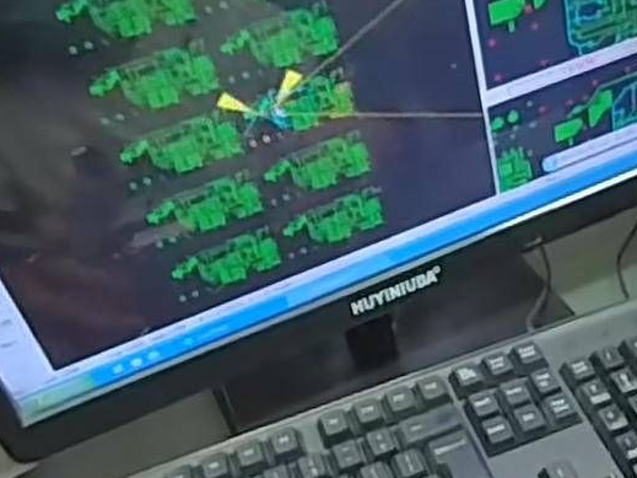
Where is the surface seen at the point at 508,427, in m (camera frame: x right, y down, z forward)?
(0.103, 0.101, 0.451)

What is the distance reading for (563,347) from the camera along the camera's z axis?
48.9cm

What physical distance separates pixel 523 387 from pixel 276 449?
0.140 m

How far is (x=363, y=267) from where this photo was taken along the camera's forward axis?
1.611 ft

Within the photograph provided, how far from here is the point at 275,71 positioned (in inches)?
17.15

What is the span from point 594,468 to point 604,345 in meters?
0.085

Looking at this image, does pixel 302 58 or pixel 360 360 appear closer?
pixel 302 58

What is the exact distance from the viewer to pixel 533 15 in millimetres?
465

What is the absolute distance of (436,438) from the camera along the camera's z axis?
1.488 ft

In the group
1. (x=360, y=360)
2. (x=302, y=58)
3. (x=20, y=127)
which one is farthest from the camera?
(x=20, y=127)

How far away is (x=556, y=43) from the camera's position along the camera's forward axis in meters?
0.475

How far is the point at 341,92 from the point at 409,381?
0.163 m

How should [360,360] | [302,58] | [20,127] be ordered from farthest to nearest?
[20,127]
[360,360]
[302,58]

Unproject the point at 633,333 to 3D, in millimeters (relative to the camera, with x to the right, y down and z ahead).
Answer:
(186, 55, 485)

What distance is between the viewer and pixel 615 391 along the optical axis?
0.457 meters

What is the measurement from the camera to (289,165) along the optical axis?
0.455m

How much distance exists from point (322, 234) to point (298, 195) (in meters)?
0.027

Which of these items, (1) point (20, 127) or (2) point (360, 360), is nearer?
(2) point (360, 360)

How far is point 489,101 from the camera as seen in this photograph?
0.476 m

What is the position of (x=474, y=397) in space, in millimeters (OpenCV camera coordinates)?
(86, 88, 467)

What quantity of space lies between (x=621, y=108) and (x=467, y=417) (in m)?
0.208

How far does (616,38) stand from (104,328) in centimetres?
37.9

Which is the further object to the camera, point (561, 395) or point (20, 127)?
point (20, 127)
